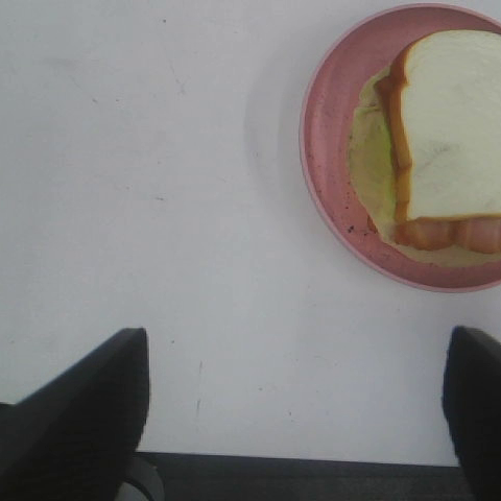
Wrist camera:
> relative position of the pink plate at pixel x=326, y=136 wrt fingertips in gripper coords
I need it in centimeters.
right: 2.5, then up: 0.2, then forward: 27.5
